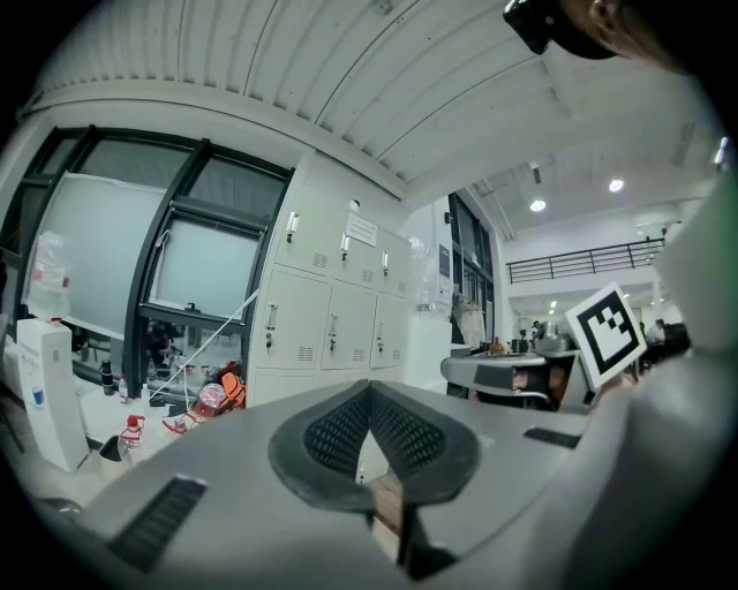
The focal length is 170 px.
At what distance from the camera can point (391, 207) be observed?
1867 mm

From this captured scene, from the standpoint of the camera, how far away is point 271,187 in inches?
57.55

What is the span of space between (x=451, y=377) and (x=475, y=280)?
455.4cm

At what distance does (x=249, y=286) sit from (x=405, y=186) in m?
1.963

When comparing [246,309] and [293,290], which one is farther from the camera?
[246,309]

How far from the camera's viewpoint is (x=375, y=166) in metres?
1.615

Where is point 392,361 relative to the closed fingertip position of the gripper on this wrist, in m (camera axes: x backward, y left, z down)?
(-0.944, -0.149, 0.374)

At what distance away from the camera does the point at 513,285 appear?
5068 mm

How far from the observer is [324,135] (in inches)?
50.02

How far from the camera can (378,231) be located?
1083mm

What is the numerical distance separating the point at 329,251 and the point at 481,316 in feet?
9.975

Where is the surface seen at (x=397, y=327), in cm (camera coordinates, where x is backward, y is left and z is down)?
(-110.0, -19.0, 22.0)

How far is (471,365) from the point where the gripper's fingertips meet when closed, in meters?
0.097

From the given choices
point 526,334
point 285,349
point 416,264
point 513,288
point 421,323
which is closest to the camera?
point 285,349

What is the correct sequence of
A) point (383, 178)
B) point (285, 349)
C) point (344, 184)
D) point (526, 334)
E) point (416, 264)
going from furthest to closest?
1. point (526, 334)
2. point (383, 178)
3. point (344, 184)
4. point (416, 264)
5. point (285, 349)

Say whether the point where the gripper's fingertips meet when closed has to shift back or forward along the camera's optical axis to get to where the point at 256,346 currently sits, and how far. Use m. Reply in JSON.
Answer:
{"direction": "forward", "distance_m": 0.517}

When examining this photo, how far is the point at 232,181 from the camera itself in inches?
48.37

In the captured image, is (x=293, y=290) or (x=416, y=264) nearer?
(x=293, y=290)

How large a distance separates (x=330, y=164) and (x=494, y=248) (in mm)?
5852

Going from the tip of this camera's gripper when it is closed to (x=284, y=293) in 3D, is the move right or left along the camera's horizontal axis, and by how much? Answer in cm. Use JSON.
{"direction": "left", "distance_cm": 37.2}

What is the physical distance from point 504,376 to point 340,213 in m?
0.997

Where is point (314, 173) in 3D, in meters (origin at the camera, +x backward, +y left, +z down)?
(-1.332, 0.474, -1.072)

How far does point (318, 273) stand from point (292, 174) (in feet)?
4.235

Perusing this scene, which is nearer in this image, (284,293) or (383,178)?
(284,293)

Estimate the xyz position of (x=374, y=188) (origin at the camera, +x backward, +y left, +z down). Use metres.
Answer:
(-1.741, -0.071, -1.160)

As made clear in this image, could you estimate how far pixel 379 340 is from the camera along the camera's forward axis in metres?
1.004

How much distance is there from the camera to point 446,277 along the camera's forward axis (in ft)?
7.955
